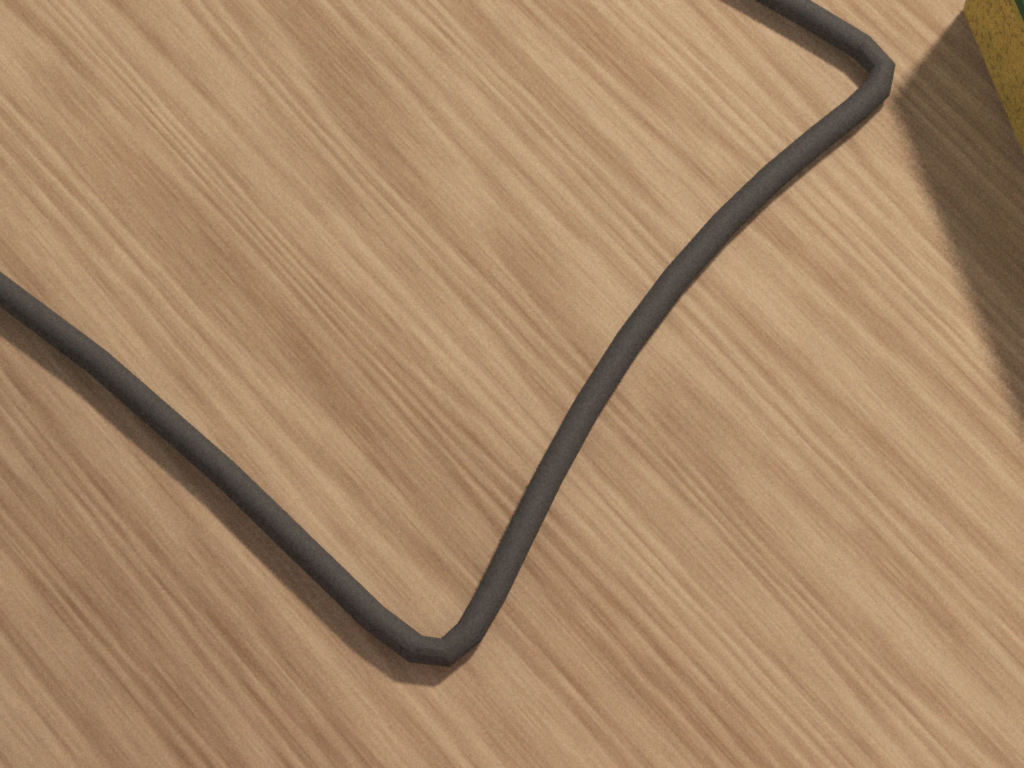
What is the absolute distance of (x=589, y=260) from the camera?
0.587 metres

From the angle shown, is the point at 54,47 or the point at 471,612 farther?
the point at 54,47

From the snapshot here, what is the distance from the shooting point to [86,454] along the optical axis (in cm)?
56.7

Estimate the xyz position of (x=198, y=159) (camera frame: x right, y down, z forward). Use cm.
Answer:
(-7.0, -5.0, 59.7)

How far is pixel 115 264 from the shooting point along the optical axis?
0.586 metres

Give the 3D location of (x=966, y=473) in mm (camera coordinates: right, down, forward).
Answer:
(97, 19, 568)

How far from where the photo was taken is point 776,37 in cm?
61.1

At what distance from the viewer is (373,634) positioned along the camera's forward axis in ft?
1.798

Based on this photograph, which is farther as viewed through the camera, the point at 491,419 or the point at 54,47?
the point at 54,47

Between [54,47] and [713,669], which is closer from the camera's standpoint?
[713,669]

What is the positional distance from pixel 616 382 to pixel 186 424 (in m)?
0.092

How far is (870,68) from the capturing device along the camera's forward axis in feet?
1.980

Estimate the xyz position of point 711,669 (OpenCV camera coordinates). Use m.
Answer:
(0.041, 0.059, 0.549)

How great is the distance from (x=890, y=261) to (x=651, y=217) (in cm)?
5.4

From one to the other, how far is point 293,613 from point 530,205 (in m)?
0.108

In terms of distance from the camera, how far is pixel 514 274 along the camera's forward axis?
586 mm

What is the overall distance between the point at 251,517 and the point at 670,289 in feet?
0.339

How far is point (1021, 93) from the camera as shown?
58.8cm

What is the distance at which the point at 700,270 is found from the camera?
1.913 ft

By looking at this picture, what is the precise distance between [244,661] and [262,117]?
0.422 feet
